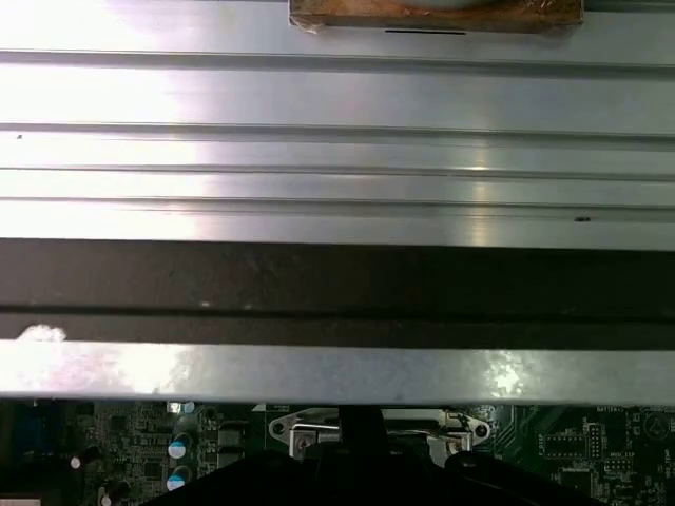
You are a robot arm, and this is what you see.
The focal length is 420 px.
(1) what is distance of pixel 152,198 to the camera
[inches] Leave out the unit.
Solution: 9.1
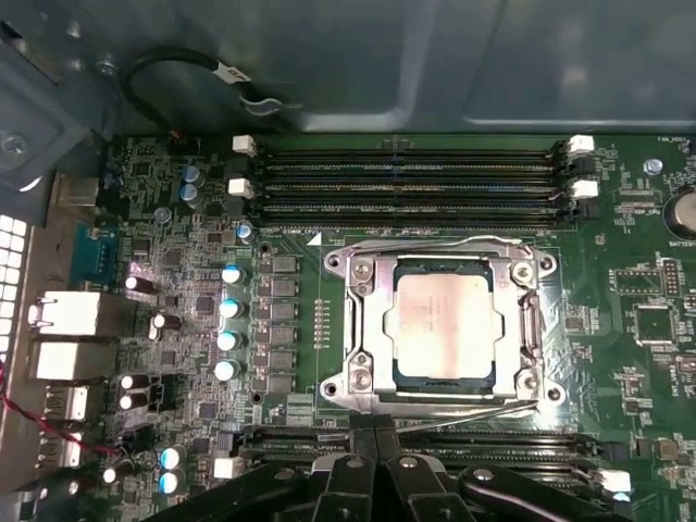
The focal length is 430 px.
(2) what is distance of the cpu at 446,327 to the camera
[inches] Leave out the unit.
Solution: 7.1
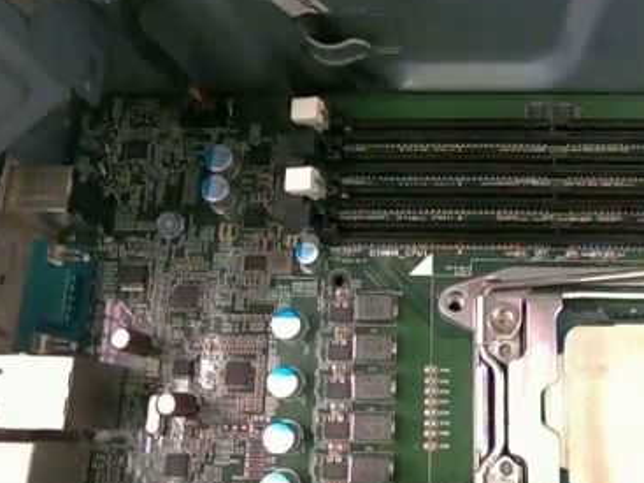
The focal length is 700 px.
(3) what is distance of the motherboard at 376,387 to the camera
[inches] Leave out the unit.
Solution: 7.1
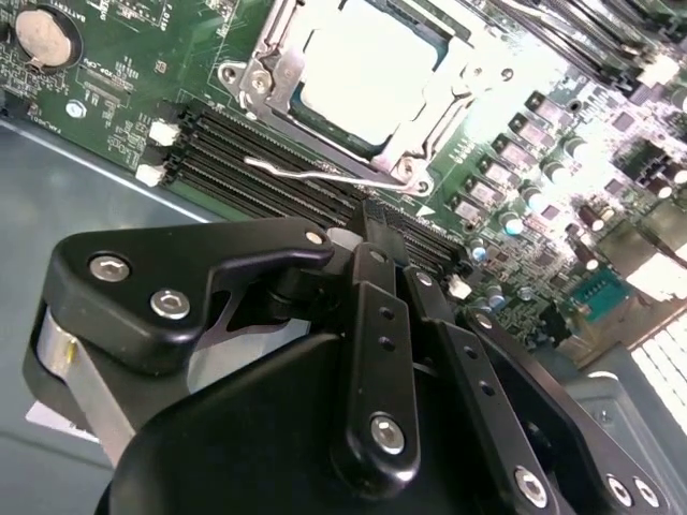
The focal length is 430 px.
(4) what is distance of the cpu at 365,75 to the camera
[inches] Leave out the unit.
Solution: 6.3
